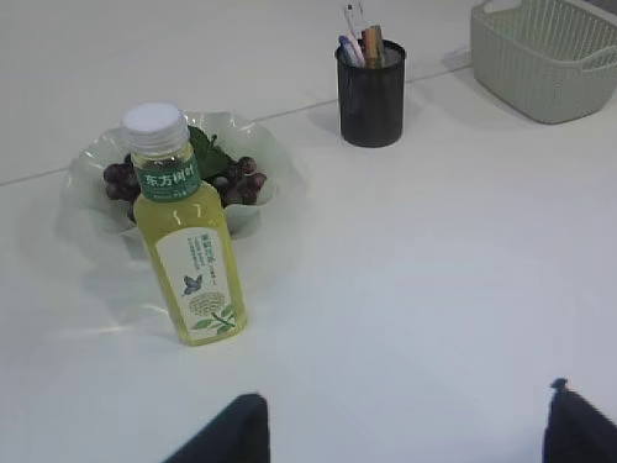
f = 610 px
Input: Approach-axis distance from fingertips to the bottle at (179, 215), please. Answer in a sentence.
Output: Looking down the gripper's axis, the fingertips are behind the bottle at (179, 215) by 32.1 cm.
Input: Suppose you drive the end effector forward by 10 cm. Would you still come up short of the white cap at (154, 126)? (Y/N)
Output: Y
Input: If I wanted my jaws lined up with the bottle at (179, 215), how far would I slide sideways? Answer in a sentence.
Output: I need to move sideways to line up with the bottle at (179, 215), and the move is 15.9 cm to the left.
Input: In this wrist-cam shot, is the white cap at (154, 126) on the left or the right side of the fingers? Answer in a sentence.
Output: Aligning the TCP with the white cap at (154, 126) requires a shift to the left.
